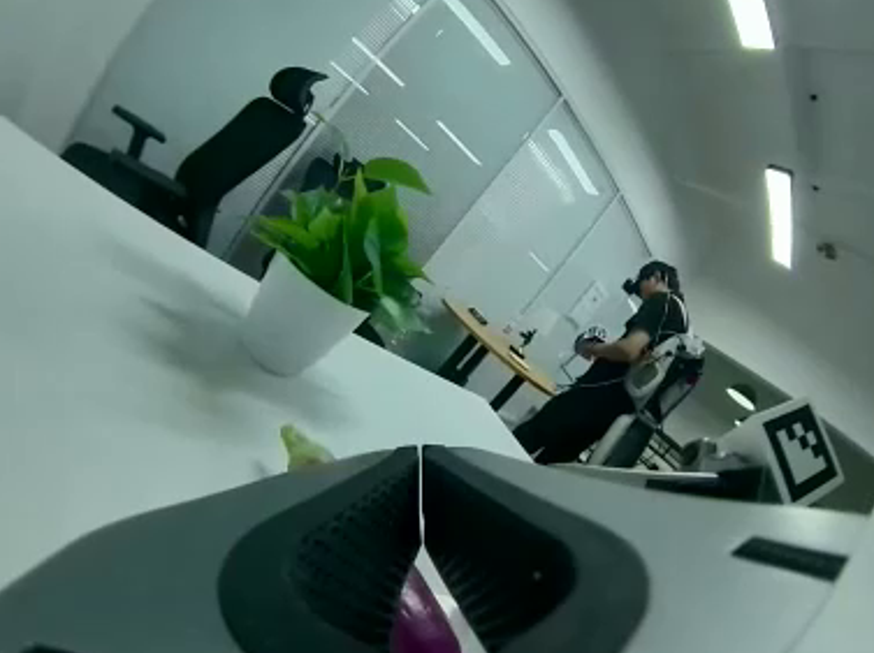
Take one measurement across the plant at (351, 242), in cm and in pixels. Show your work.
Physical size ≈ 12.2 cm
Edges: (260, 240), (406, 244)
Apparent size = √((406 − 260)² + (244 − 240)²) = 146 px
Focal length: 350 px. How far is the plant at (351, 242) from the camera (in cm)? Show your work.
Depth = focal length × physical size ÷ apparent size = 350 × 12.2 ÷ 146 = 29.2 cm
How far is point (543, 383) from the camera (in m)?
1.830
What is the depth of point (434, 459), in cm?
9.8
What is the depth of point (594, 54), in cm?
218.1
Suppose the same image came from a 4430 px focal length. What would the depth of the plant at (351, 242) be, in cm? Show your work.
Depth = focal length × physical size ÷ apparent size = 4430 × 12.2 ÷ 146 = 370.2 cm
